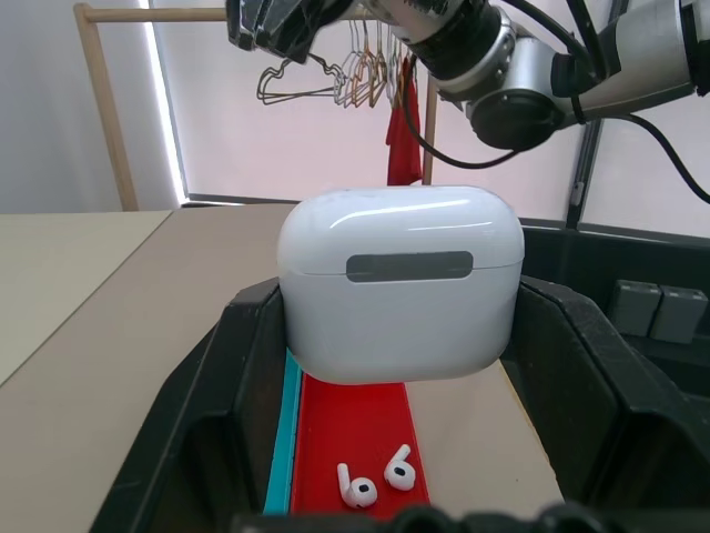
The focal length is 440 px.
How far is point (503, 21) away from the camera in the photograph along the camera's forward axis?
292 millimetres

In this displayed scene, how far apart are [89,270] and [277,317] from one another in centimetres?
51.2

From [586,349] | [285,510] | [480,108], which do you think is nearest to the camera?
[586,349]

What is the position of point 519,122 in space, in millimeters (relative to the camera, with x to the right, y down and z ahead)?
(121, -107, 317)

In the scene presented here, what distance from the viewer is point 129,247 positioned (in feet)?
1.88

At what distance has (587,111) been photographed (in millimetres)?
305

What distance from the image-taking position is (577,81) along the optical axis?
0.964 feet

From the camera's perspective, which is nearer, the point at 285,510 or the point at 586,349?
the point at 586,349

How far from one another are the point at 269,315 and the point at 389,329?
2.4cm

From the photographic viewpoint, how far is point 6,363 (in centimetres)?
35.0

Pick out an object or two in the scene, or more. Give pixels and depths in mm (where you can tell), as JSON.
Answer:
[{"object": "red tray", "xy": [350, 434]}, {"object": "case", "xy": [399, 277], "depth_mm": 85}]

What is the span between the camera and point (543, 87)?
0.990ft

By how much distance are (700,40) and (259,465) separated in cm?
33.9

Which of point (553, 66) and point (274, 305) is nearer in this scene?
point (274, 305)

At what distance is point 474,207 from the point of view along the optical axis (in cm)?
8.5

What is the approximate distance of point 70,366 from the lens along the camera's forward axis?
0.34m

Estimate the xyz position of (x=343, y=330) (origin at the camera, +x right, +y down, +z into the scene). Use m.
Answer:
(-0.002, 0.013, 0.088)
